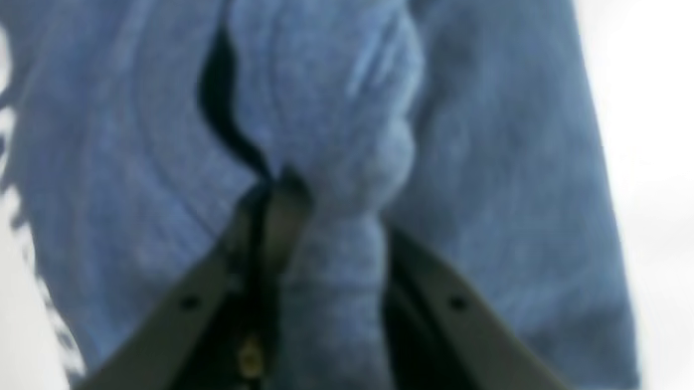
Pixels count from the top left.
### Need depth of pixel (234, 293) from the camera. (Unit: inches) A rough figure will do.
3 inches.

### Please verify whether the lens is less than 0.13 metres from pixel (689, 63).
Nope.

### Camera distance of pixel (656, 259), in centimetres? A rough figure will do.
25 centimetres.

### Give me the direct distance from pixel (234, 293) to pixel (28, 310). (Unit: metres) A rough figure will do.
0.20 metres.

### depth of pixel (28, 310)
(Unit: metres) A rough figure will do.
0.24 metres.

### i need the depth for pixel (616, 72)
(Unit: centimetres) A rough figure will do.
27 centimetres.

